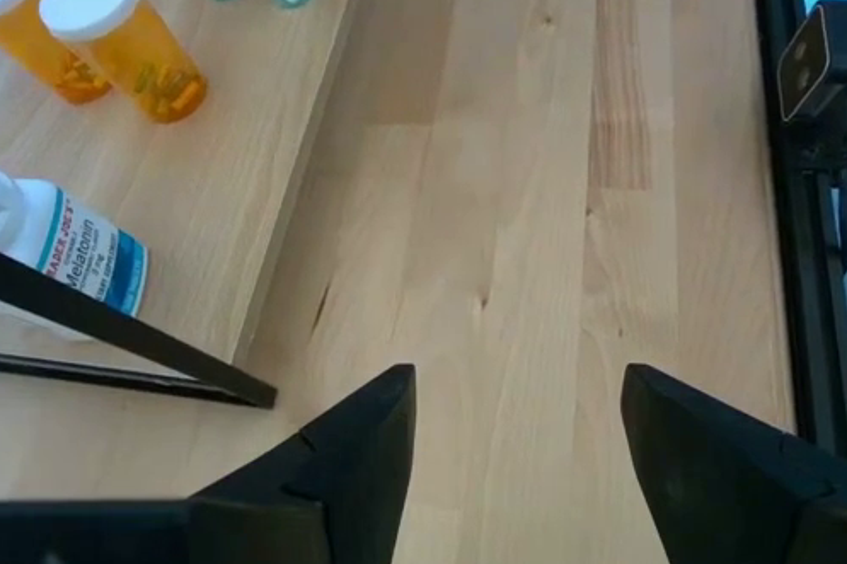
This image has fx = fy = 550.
1. If air were blown at the white bottle @ <16, 215> from the photo's middle outward, which way would the white bottle @ <16, 215> be pushed, left or right?
left
2. If you ran np.fliplr on the photo, which side would the white cap @ <99, 16> appear on, left or right?
right
